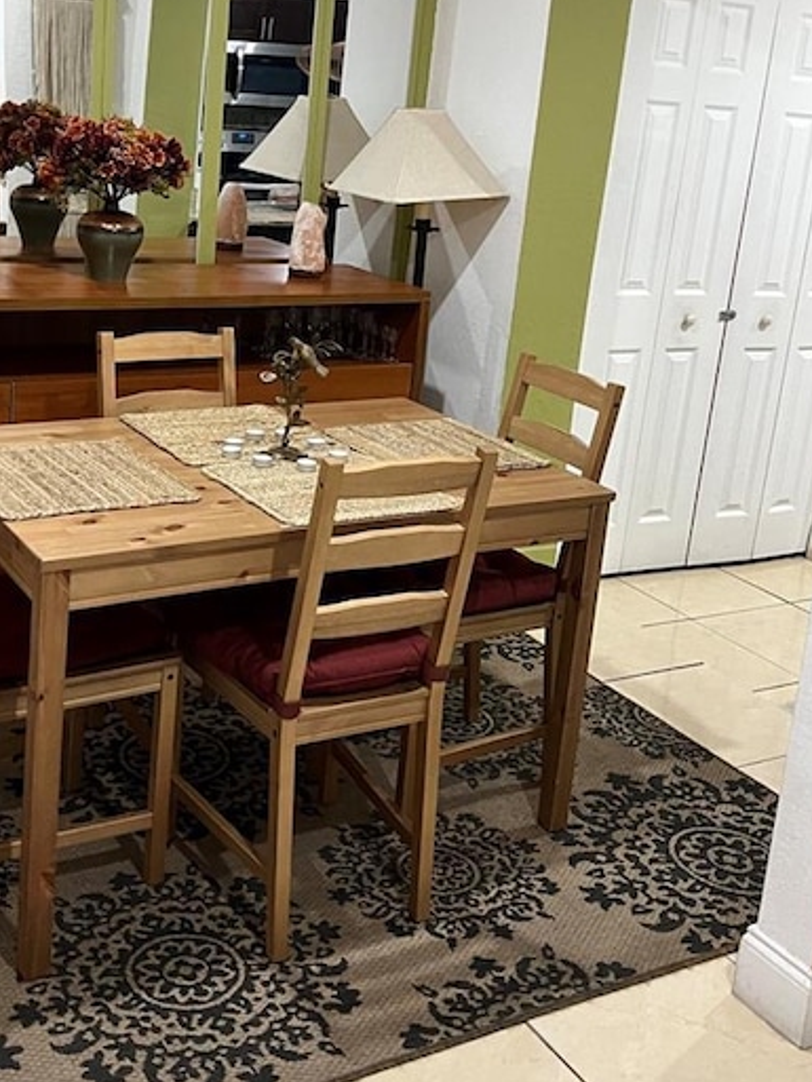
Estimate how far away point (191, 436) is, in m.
3.119
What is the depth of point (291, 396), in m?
2.914
